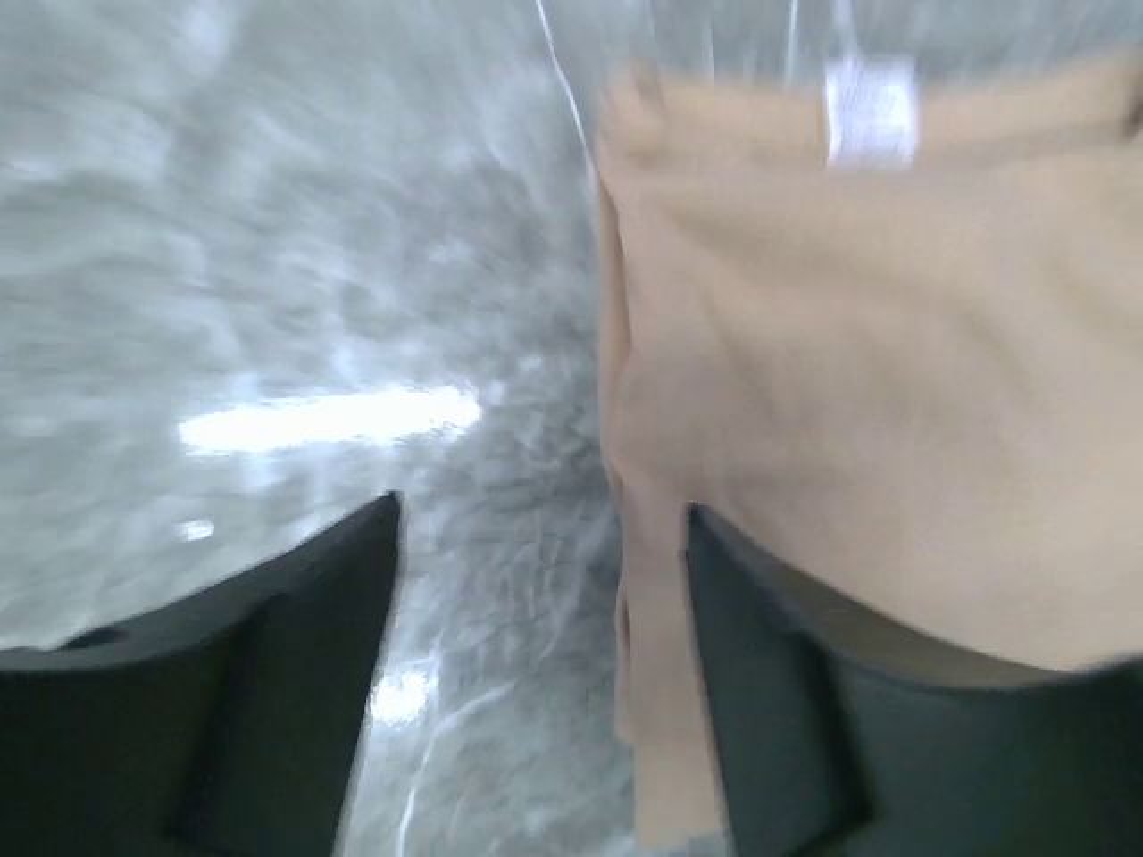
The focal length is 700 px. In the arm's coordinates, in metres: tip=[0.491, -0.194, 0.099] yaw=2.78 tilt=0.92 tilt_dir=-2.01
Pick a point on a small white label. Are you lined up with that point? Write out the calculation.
Small white label: pixel (870, 93)
Where the gripper would land if lowered vertically: (527, 495)
Gap right in the picture ≈ 0.114 m
Gap up in the picture ≈ 0.136 m
Picture right, in the arm's axes = (cos(yaw), sin(yaw)) = (cos(2.78), sin(2.78)) = (-0.935, 0.354)
Picture up, in the arm's axes = (-sin(yaw), cos(yaw)) = (-0.354, -0.935)
Move = gap right × picture right + gap up × picture up = 0.114 × (-0.935, 0.354) + 0.136 × (-0.354, -0.935) = (-0.155, -0.087) m
New position = tip + move = (0.491, -0.194) + (-0.155, -0.087) = (0.336, -0.281) m
Length of the move = √((-0.155)² + (-0.087)²) = 0.178 m
Lined up (within 0.02 m)? 0.178 ≥ 0.02, so no
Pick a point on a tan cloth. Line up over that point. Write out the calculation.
Tan cloth: pixel (879, 365)
Where the gripper would land if lowered vertically: (527, 495)
Gap right in the picture ≈ 0.105 m
Gap up in the picture ≈ 0.042 m
Picture right, in the arm's axes = (cos(yaw), sin(yaw)) = (cos(2.78), sin(2.78)) = (-0.935, 0.354)
Picture up, in the arm's axes = (-sin(yaw), cos(yaw)) = (-0.354, -0.935)
Move = gap right × picture right + gap up × picture up = 0.105 × (-0.935, 0.354) + 0.042 × (-0.354, -0.935) = (-0.113, -0.002) m
New position = tip + move = (0.491, -0.194) + (-0.113, -0.002) = (0.378, -0.196) m
Length of the move = √((-0.113)² + (-0.002)²) = 0.113 m
Lined up already (within 0.02 m)? 0.113 ≥ 0.02, so no
